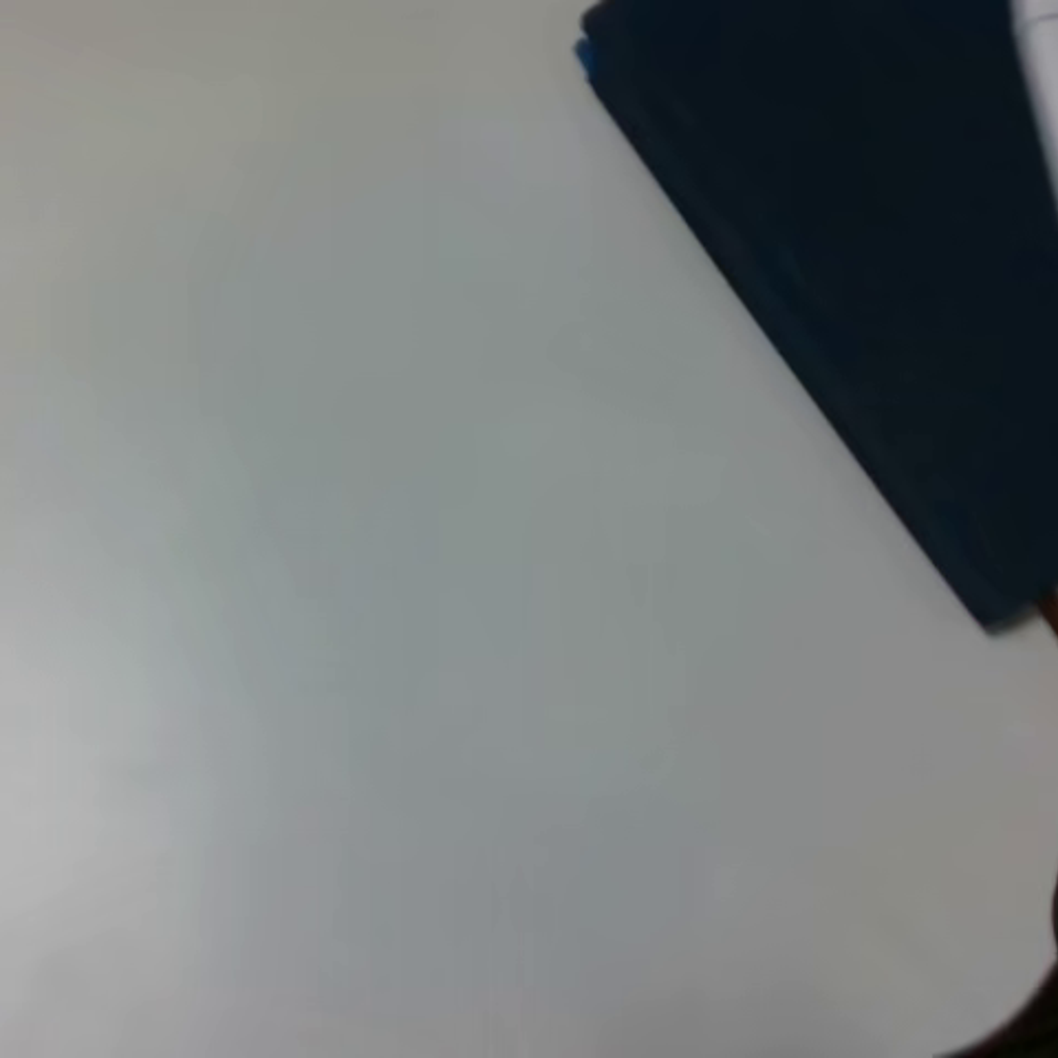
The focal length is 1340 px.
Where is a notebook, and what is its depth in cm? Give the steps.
Pixel: (843, 144)
Edges: (773, 337), (1040, 150)
Size in pixels = sqrt((1040 - 773)**2 + (337 - 150)**2) = 326 px
Physical size ~ 9.7 cm
Distance = focal length * physical size / size in pixels = 1340 * 9.7 / 326 = 39.9 cm
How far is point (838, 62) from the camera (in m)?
0.40
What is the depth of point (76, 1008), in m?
0.34
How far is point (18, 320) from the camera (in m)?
0.40
